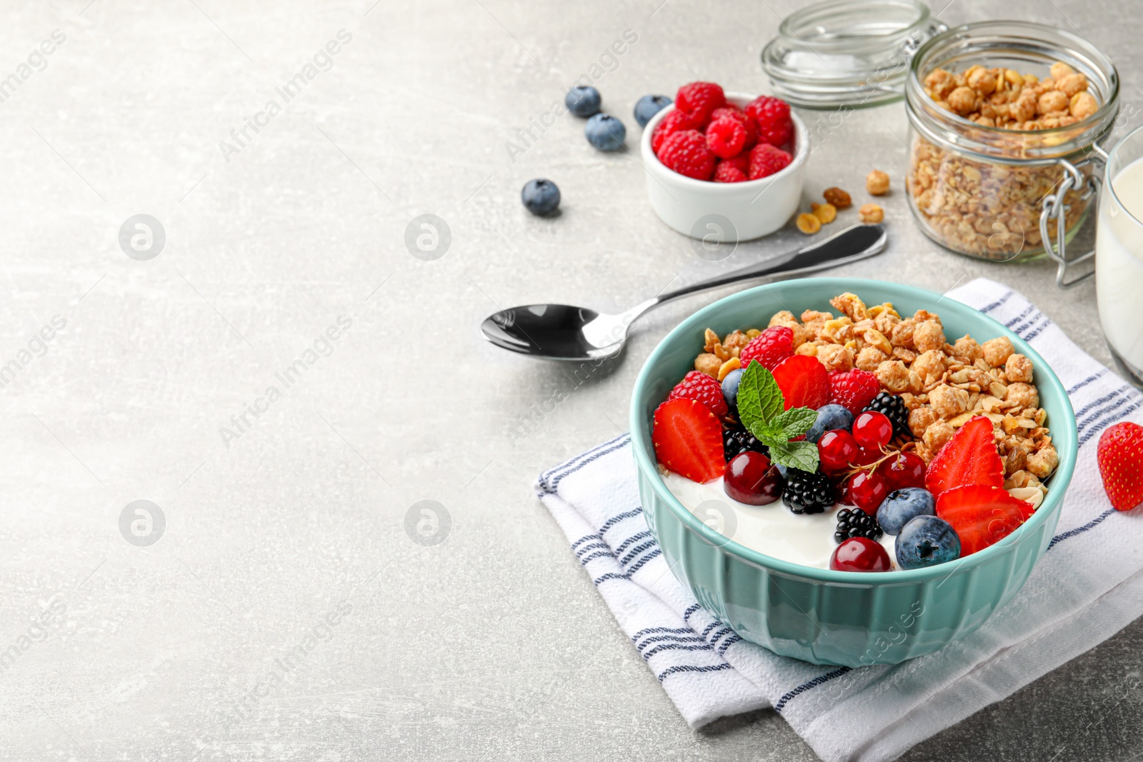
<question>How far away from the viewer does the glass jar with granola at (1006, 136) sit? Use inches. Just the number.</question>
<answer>24.5</answer>
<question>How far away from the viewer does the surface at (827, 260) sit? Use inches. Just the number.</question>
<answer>26.2</answer>
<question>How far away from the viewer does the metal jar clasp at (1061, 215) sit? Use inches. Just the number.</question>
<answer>24.9</answer>
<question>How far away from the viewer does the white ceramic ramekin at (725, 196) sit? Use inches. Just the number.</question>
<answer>26.3</answer>
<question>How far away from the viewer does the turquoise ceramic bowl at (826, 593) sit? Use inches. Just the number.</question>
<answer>19.0</answer>
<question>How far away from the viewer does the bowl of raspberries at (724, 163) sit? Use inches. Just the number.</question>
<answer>26.6</answer>
